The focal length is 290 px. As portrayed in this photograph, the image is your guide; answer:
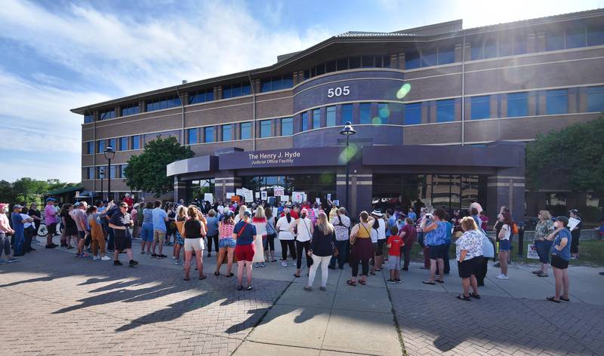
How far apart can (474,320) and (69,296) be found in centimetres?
809

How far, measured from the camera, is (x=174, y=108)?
35875 millimetres

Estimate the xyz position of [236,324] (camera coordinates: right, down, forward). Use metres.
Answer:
(-1.10, 2.47, 4.79)

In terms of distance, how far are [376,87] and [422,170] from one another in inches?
338

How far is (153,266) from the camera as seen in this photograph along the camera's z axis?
857cm

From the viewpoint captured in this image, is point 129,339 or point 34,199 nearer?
point 129,339

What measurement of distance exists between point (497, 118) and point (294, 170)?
16.8 meters

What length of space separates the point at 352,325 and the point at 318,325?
562mm

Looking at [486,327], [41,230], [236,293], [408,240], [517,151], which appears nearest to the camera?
[486,327]

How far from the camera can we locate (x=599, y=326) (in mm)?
4891

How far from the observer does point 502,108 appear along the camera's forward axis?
74.6 ft

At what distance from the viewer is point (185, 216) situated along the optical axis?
312 inches

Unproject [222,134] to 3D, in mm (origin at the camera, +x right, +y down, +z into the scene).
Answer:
(-9158, -4991, 32781)

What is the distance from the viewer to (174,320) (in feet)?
16.2

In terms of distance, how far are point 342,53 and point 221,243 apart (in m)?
22.2

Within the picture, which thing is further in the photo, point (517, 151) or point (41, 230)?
point (517, 151)

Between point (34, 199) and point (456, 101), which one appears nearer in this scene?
point (456, 101)

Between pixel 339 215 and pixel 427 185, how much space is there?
14904 millimetres

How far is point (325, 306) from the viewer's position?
561 cm

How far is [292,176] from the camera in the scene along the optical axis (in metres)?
22.6

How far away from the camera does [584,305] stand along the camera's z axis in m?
5.82

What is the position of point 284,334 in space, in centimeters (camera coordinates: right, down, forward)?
(-28, 247, 450)

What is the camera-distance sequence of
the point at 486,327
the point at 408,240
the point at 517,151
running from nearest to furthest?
the point at 486,327, the point at 408,240, the point at 517,151
